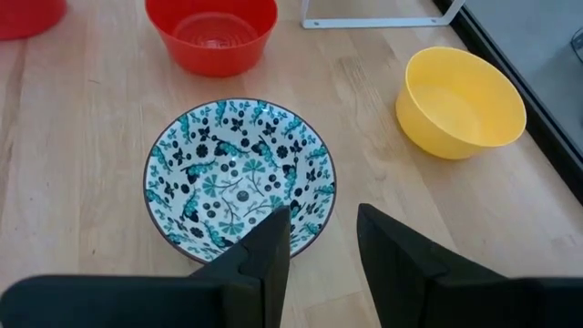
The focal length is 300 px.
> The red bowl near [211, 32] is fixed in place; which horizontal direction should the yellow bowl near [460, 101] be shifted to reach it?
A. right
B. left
B
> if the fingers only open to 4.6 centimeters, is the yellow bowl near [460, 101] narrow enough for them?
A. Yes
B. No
B
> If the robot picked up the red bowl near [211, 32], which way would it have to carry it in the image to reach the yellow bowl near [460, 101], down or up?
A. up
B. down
B
